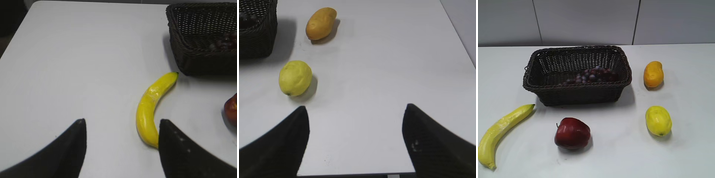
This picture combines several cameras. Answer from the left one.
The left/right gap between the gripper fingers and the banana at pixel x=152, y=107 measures 6.2 cm to the right.
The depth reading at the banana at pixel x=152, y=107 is 36.8 cm.
